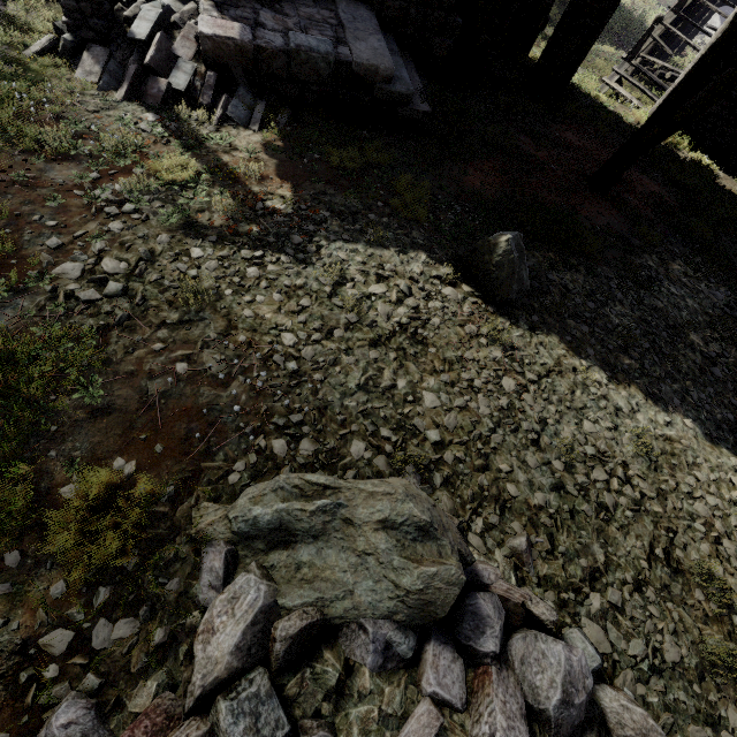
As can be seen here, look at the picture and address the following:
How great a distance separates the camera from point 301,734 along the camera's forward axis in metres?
2.32

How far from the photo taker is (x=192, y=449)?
11.4 feet

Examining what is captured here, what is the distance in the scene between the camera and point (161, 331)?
406cm

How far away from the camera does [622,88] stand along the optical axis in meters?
13.8

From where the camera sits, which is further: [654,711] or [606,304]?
[606,304]

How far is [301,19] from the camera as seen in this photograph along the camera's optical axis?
7.06m

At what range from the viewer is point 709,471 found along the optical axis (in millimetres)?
5133

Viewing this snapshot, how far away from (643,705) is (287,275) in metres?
5.79

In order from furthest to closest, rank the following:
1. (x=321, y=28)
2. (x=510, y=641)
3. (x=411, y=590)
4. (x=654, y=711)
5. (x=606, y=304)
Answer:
(x=321, y=28)
(x=606, y=304)
(x=654, y=711)
(x=510, y=641)
(x=411, y=590)

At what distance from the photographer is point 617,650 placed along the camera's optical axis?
11.5ft

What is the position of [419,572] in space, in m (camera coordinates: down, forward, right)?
(1.41, 2.54, 0.35)

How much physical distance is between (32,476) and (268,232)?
12.7 feet

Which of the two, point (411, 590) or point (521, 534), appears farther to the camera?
point (521, 534)

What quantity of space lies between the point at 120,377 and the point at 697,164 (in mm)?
14794

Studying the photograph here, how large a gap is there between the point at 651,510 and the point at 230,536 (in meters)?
4.82

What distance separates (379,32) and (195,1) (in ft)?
11.8

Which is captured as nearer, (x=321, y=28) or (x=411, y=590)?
(x=411, y=590)

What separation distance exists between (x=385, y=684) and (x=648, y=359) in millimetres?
6143

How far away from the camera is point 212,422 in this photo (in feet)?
12.0

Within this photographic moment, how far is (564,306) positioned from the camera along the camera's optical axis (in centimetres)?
618

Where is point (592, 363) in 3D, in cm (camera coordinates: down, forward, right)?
(-8, 562, 342)

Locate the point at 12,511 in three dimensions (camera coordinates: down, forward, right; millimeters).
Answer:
(1114, 2863, -2769)

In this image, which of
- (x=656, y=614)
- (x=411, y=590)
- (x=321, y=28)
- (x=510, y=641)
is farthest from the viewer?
(x=321, y=28)
